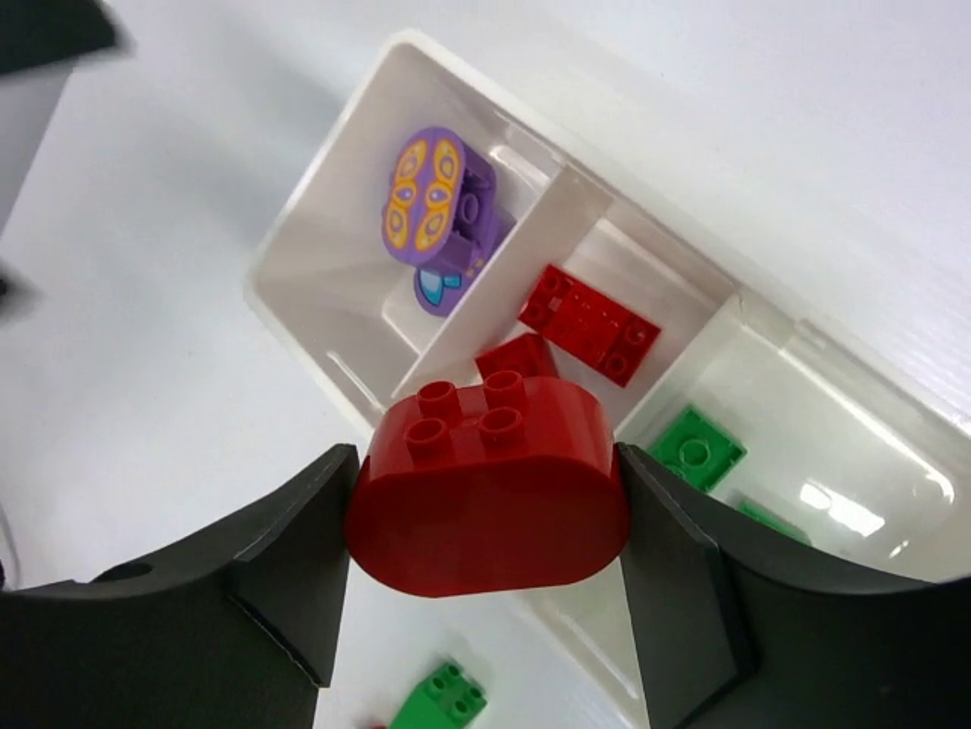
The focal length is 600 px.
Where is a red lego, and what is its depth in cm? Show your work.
Position in the image: (581, 319)
Edge pixels: (534, 289), (642, 358)
Span in pixels = sqrt((642 - 534)^2 + (358 - 289)^2) = 128 px
Actual span ≈ 6.1 cm
Distance = focal length * actual span / span in pixels = 600 * 6.1 / 128 = 28.6 cm
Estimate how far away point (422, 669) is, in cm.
33.7
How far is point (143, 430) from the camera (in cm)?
44.9
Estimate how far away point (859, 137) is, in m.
0.256
